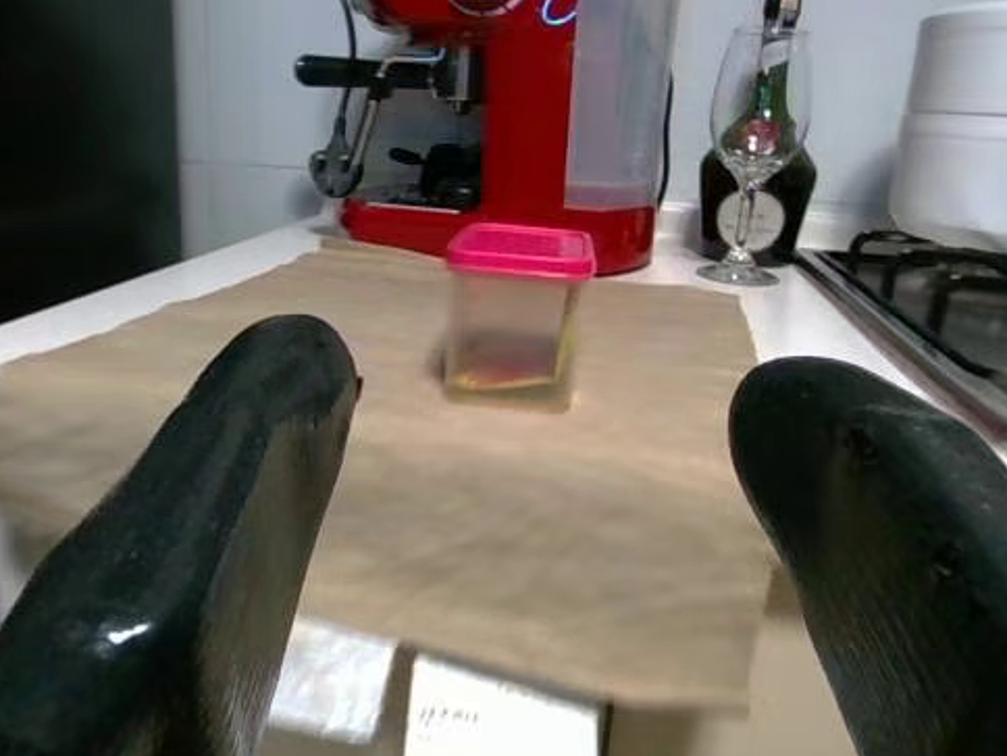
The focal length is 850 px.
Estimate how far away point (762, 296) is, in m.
0.646
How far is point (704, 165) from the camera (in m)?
0.765
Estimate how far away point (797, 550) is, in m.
0.090
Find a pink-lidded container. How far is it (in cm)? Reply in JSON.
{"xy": [517, 309], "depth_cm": 36.2}
